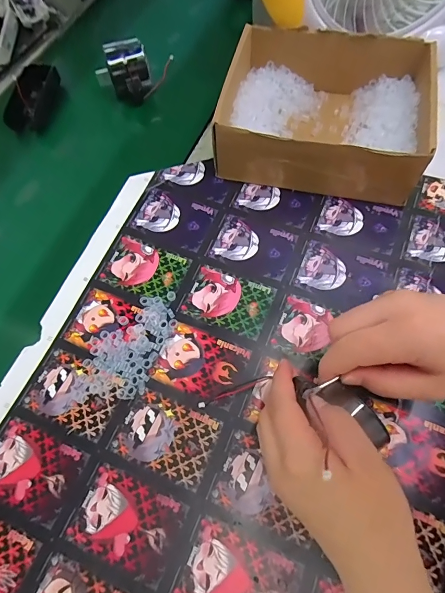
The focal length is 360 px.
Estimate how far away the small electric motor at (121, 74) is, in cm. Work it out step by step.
Edges: (133, 37), (133, 103)
Actual size ≈ 9.0 cm
Apparent size = 103 − 37 = 66 px
Depth = focal length × actual size / apparent size = 360 × 9.0 / 66 = 49.1 cm
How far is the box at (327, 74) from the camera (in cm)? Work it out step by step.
Edges: (212, 119), (438, 119)
Actual size ≈ 25.1 cm
Apparent size = 438 − 212 = 226 px
Depth = focal length × actual size / apparent size = 360 × 25.1 / 226 = 40.0 cm
